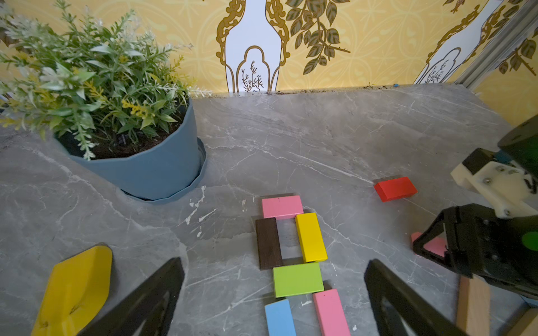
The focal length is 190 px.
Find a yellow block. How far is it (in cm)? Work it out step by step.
Position in the image: (311, 239)
Edges: (299, 240), (321, 235)
Apparent span = √((321 - 299)² + (240 - 235)²) = 23 px
Real span ≈ 3.2 cm
Distance from the camera = focal length · real span / apparent span = 190 · 3.2 / 23 = 26.4 cm
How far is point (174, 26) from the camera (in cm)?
34.8
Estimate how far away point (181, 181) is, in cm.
26.3
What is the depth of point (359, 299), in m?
0.24
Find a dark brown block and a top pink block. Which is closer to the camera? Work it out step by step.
Dark brown block: pixel (269, 254), depth ≈ 24.4 cm
Top pink block: pixel (282, 208), depth ≈ 28.1 cm
Compare the depths: 24.4 < 28.1
Answer: dark brown block
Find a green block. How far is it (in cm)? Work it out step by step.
Position in the image: (298, 279)
Edges: (274, 282), (321, 276)
Apparent span = √((321 - 274)² + (282 - 276)²) = 47 px
Real span ≈ 5.9 cm
Distance from the camera = focal length · real span / apparent span = 190 · 5.9 / 47 = 23.9 cm
